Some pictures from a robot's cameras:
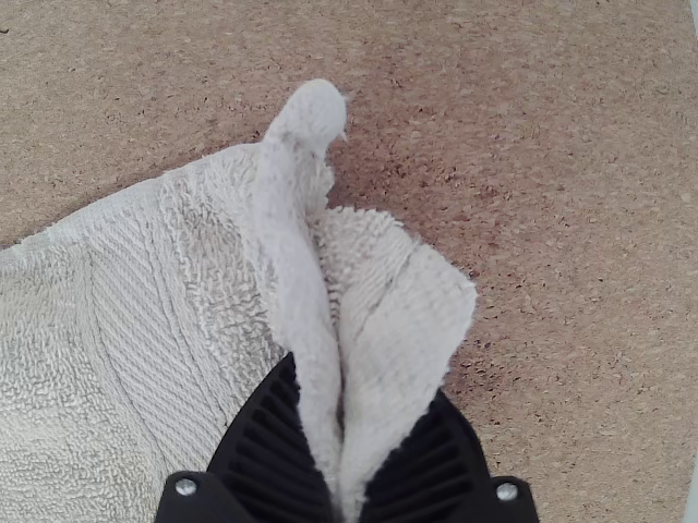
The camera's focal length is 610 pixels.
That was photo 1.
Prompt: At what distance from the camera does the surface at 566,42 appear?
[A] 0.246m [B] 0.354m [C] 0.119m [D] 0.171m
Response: C

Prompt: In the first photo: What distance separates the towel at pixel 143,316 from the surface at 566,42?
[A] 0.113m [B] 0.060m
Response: A

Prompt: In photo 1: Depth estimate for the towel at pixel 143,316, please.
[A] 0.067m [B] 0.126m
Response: B

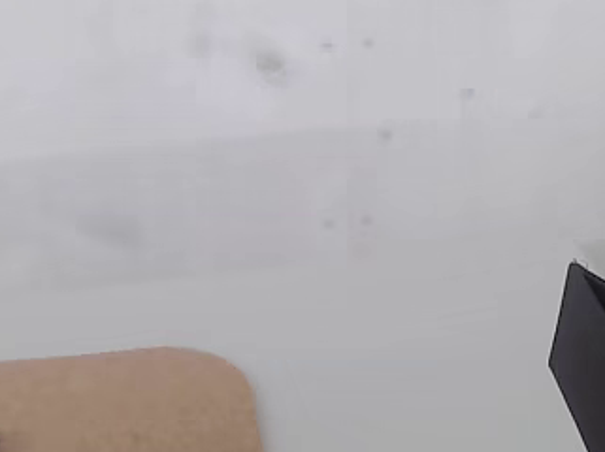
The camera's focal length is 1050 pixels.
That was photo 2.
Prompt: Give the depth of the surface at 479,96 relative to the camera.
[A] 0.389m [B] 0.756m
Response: B

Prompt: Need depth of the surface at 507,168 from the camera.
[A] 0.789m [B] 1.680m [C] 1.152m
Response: A

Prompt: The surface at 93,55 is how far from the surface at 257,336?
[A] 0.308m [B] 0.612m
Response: A

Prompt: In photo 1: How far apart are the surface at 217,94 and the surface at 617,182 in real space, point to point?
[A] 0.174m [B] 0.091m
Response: B

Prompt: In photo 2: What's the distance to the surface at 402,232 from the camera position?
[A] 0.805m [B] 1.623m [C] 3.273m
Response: A

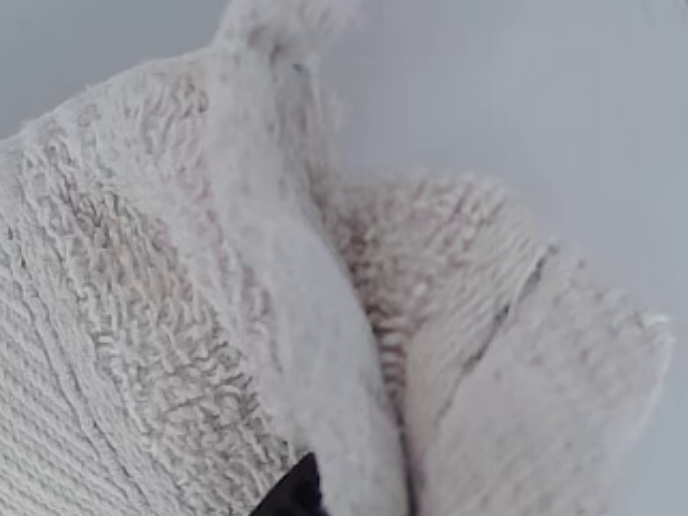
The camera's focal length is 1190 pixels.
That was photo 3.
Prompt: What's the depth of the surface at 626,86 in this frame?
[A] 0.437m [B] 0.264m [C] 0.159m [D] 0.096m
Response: C

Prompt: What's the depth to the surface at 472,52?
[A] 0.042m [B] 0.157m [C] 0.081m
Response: B

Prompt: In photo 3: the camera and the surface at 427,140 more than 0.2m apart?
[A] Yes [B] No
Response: B

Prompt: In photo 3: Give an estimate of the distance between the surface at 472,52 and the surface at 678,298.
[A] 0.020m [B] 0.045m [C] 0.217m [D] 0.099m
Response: B

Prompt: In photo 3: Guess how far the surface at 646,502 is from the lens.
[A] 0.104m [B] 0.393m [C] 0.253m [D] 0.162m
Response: D

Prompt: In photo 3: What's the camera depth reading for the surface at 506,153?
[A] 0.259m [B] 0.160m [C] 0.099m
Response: B

